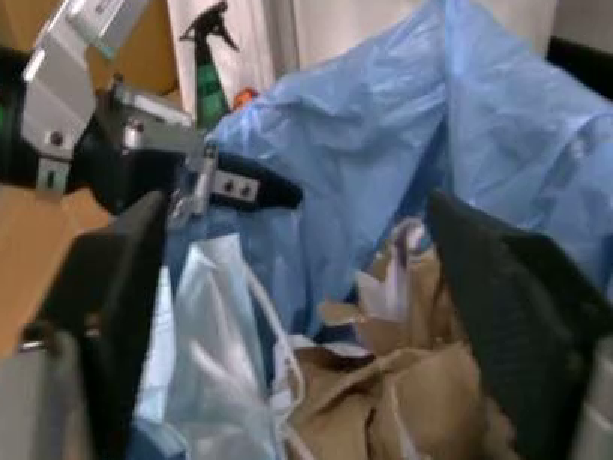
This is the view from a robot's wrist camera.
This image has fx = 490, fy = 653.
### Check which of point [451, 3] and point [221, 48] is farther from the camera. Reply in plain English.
point [221, 48]

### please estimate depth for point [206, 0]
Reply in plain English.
I'd estimate 34.9 inches.

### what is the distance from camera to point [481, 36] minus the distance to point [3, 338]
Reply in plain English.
Approximately -17.8 inches.

